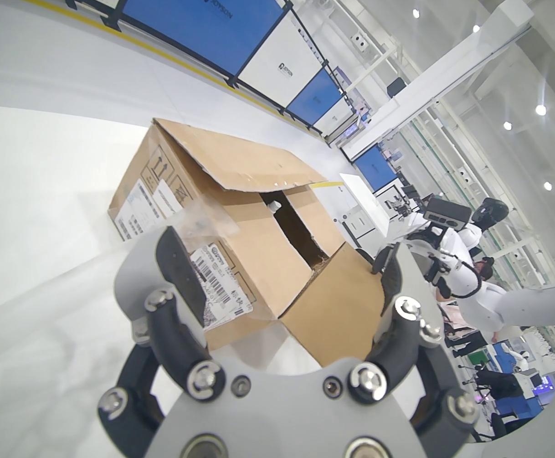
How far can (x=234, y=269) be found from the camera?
0.210m

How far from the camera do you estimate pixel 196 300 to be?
102 mm

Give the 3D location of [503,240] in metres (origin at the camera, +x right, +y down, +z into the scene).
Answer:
(5.620, 0.292, 4.882)

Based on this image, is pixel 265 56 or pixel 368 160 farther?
pixel 368 160

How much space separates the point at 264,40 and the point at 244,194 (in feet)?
10.498

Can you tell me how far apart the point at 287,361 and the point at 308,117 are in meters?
4.900

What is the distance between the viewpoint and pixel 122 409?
0.201 ft

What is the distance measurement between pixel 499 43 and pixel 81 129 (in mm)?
5573

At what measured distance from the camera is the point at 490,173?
4.859m

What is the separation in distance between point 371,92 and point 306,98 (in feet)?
7.639

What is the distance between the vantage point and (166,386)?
0.246 meters

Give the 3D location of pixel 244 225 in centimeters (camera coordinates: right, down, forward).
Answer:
(-3.6, -0.4, 24.0)

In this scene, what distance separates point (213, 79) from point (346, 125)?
3901 millimetres

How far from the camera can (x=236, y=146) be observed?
29.7 centimetres

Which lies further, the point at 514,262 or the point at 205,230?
the point at 514,262

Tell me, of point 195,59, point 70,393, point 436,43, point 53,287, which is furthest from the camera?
point 436,43

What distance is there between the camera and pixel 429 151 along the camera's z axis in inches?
211.95

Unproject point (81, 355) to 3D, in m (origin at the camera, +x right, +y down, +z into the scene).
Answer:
(-0.198, 0.127, 0.210)

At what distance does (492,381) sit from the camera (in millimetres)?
3104

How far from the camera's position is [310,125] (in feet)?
15.755

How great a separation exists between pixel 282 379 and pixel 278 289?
16.6cm

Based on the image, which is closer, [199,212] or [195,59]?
[199,212]

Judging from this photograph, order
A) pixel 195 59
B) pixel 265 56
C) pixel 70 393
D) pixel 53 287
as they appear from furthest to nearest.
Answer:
pixel 265 56
pixel 195 59
pixel 53 287
pixel 70 393
